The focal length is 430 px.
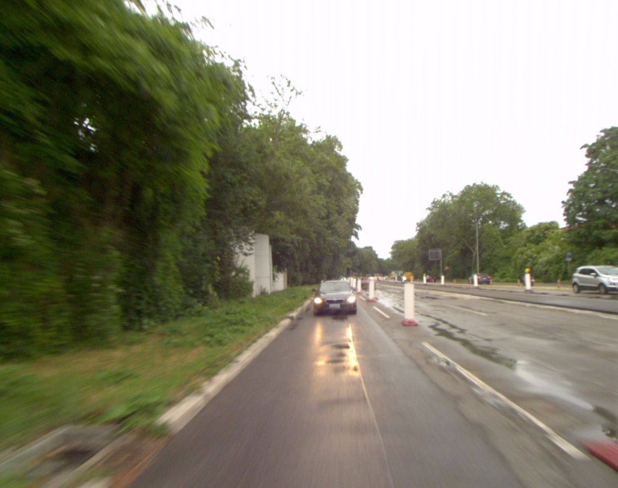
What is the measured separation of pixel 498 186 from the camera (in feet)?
240

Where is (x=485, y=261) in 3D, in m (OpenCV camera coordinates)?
(31.60, 3.19, 73.46)

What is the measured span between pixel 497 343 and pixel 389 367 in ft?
12.3

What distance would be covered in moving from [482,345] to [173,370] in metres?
7.03

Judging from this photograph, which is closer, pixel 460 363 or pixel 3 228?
pixel 3 228

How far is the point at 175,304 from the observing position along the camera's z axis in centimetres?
1285

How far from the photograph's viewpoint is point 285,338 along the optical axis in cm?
1155

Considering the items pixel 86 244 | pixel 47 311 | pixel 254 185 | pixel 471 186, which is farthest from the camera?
pixel 471 186

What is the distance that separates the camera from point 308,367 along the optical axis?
7747mm

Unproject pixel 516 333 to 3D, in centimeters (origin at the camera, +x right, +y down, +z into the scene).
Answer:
(589, 254, 1144)

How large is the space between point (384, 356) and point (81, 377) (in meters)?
5.67

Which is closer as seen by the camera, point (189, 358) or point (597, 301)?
point (189, 358)

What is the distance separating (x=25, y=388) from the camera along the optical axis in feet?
19.0

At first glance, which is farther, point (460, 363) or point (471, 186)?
point (471, 186)

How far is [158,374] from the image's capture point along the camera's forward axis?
6.68 metres

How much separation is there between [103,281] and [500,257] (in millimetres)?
68789

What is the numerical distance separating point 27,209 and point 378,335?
345 inches

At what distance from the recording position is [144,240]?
11.8 meters

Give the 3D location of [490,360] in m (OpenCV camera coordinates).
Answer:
(3.63, 2.31, 8.03)

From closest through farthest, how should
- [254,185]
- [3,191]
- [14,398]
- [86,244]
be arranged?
[14,398] → [3,191] → [86,244] → [254,185]

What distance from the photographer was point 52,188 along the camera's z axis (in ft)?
24.7

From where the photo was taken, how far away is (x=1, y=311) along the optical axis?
6.43m

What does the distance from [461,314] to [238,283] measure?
12.6 m
